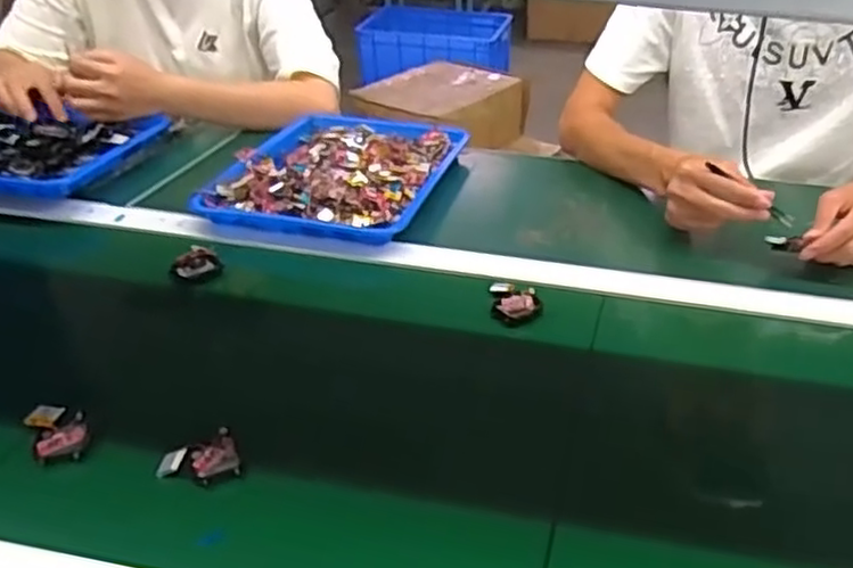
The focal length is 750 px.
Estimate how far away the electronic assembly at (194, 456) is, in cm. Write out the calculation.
Edge pixels: (157, 477), (237, 448)
True size: about 6.2 cm
Size in the image = sqrt((237 - 157)^2 + (477 - 448)^2) = 85 px
Depth = focal length * true size / size in the image = 750 * 6.2 / 85 = 54.7 cm
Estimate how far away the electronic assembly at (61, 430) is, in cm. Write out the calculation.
Edge pixels: (24, 424), (88, 425)
True size: about 4.8 cm
Size in the image = sqrt((88 - 24)^2 + (425 - 424)^2) = 64 px
Depth = focal length * true size / size in the image = 750 * 4.8 / 64 = 56.2 cm
